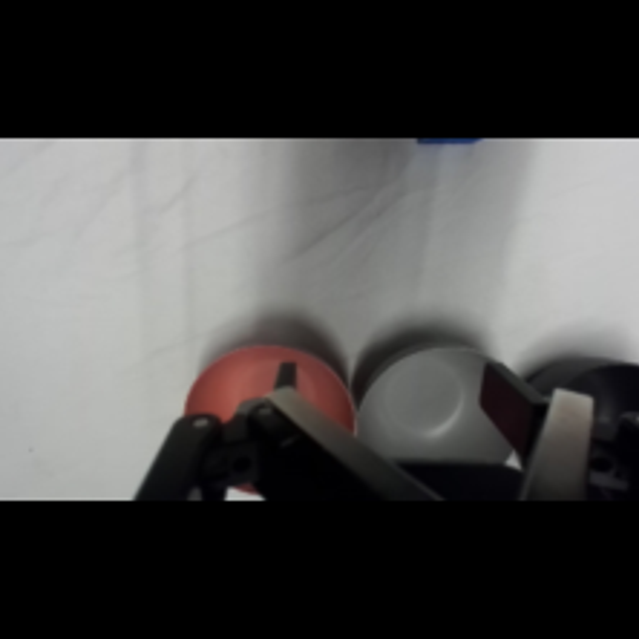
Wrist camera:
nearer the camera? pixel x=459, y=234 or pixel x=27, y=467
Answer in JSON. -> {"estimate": "pixel x=459, y=234"}
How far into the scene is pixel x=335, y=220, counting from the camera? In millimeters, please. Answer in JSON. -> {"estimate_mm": 358}
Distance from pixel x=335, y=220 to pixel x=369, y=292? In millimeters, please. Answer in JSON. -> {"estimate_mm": 84}
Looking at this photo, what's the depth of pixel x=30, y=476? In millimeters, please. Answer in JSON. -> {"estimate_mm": 425}
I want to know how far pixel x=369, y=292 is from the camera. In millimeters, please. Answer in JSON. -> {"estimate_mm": 378}
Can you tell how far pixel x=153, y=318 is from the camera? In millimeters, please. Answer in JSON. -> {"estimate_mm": 379}
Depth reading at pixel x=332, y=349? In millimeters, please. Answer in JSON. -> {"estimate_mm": 394}
